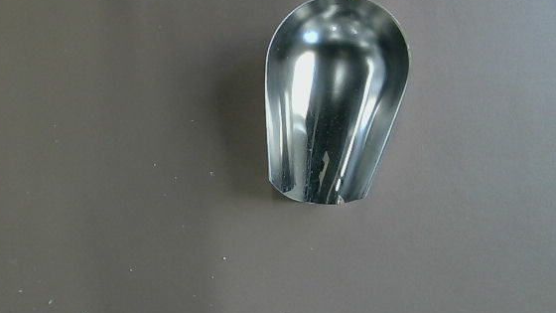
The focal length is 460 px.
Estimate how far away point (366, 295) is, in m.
0.333
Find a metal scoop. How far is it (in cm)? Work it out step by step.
Position in the image: (338, 59)
Edge pixels: (269, 46), (406, 46)
Apparent size = 406 - 269 = 137 px
Physical size: about 9.0 cm
Distance = focal length * physical size / apparent size = 460 * 9.0 / 137 = 30.2 cm
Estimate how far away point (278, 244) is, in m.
0.338
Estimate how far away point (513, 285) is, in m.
0.330
